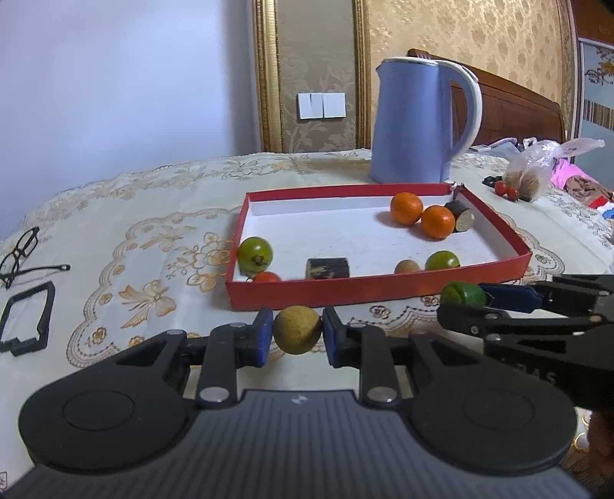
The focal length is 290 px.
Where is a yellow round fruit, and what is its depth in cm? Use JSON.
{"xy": [297, 326], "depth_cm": 13.2}
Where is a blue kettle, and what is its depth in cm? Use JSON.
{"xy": [414, 149], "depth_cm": 42.3}
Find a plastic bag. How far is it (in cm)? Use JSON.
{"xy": [529, 170], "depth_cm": 38.7}
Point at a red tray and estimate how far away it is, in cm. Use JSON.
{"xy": [337, 220], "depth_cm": 36.4}
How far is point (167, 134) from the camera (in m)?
0.840
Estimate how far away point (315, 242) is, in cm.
32.4
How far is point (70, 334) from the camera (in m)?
0.202
